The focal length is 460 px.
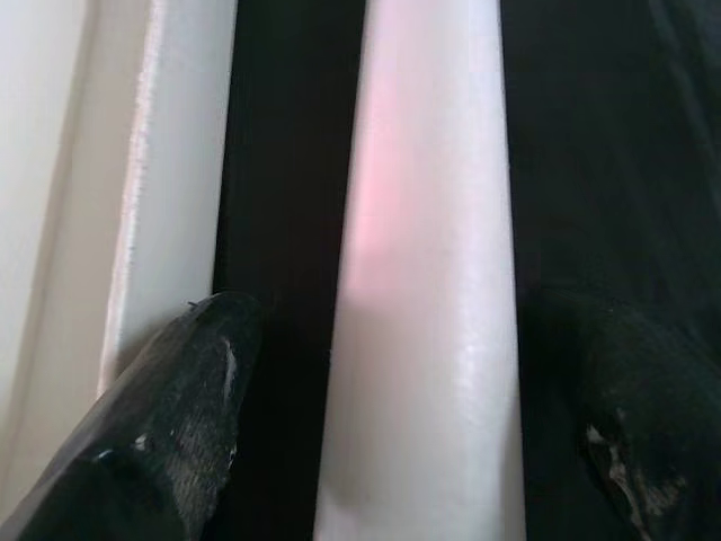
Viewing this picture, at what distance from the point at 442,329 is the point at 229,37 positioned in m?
0.10

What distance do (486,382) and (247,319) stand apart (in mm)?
43

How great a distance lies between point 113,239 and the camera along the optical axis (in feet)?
0.26

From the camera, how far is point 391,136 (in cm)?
9.1

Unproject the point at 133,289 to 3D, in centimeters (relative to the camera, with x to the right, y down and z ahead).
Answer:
(-3.9, 0.4, 7.9)

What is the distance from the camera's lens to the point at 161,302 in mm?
86

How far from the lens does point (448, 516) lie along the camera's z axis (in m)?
0.07

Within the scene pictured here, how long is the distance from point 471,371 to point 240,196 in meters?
0.08

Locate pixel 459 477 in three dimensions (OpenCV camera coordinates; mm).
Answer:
(15, 33, 71)

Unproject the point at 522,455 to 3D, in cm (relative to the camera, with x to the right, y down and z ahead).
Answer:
(2.9, 3.4, 8.1)

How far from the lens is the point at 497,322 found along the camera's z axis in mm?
80

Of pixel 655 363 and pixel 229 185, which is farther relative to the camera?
pixel 229 185

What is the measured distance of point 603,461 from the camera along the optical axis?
0.07 m

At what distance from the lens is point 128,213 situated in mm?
78

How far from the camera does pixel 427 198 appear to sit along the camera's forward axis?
85 millimetres

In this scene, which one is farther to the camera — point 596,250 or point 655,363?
point 596,250

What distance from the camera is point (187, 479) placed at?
0.06 m

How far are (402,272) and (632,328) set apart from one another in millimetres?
37

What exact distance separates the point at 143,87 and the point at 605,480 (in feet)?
0.32

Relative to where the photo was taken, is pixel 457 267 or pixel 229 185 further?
pixel 229 185

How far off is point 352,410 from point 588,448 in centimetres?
3.8
